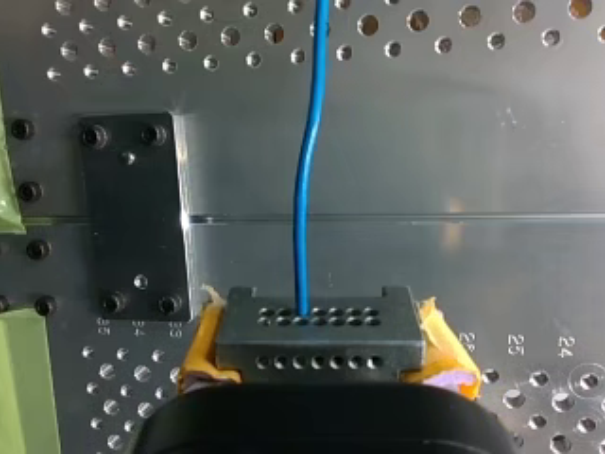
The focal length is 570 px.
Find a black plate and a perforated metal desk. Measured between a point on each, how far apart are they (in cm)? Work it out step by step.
Black plate: pixel (133, 218), depth ≈ 27.2 cm
Perforated metal desk: pixel (518, 142), depth ≈ 22.9 cm
Gap in the image plane ≈ 17.1 cm
Depth gap = 27.2 - 22.9 = 4.3 cm
Distance = √(gap in the image plane² + depth gap²) = √(17.1² + 4.3²) = 17.6 cm
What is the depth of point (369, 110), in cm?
24.0
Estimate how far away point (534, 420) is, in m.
0.251
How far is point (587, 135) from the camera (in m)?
0.223
